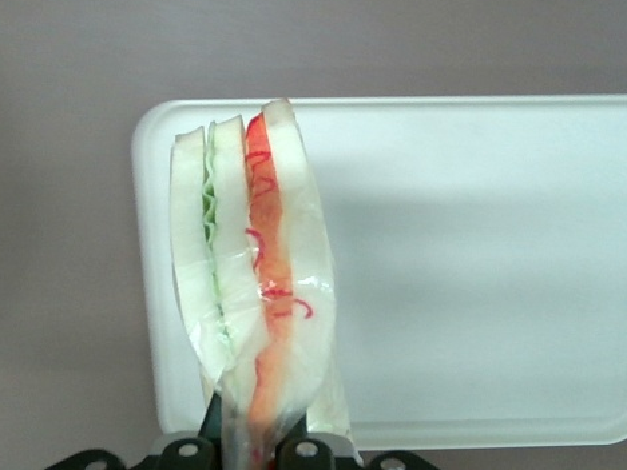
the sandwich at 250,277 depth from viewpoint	144 mm
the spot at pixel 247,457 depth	121 mm
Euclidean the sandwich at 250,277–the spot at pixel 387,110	237 mm
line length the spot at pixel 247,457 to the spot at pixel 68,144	297 mm
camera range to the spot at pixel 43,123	346 mm
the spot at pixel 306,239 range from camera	148 mm
